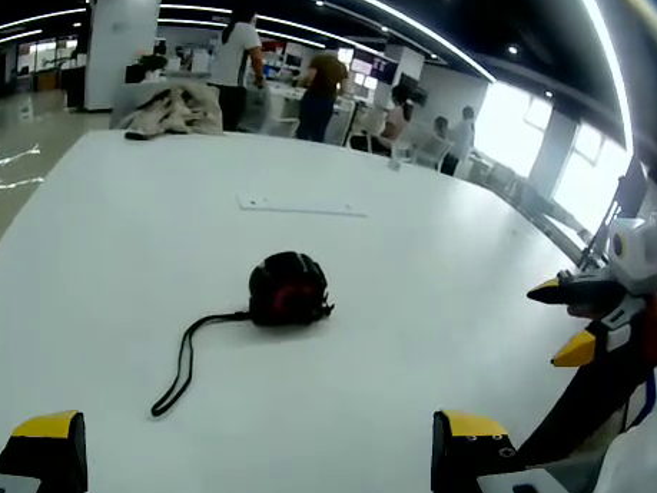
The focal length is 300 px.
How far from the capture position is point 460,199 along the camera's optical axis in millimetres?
1242

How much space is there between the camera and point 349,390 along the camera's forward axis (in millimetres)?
308

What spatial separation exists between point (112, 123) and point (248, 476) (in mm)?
1277

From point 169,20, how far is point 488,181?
7084 millimetres

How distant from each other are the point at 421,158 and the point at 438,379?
3.738 m

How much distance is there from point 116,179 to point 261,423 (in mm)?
580

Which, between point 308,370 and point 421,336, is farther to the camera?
point 421,336

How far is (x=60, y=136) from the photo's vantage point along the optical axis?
2544 mm

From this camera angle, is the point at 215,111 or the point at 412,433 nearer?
the point at 412,433

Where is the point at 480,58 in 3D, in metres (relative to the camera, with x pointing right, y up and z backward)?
(3.343, 3.886, -4.846)

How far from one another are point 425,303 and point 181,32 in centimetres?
705.2

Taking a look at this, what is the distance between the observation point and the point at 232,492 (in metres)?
0.179

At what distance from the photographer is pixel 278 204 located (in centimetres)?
62.7

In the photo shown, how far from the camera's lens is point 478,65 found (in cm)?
507.7

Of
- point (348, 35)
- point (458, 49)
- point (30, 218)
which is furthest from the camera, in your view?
point (348, 35)

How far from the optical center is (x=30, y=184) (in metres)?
1.599

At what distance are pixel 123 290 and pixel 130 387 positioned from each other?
0.140 meters

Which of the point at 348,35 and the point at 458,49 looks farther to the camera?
the point at 348,35

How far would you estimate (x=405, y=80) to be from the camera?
395.6cm

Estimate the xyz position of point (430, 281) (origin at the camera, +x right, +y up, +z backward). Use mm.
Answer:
(198, -64, -561)

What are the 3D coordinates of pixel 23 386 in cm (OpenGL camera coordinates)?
(-29.0, -13.4, -15.6)

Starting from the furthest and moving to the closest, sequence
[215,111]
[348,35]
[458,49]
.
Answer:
[348,35]
[458,49]
[215,111]

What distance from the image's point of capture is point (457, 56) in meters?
5.258
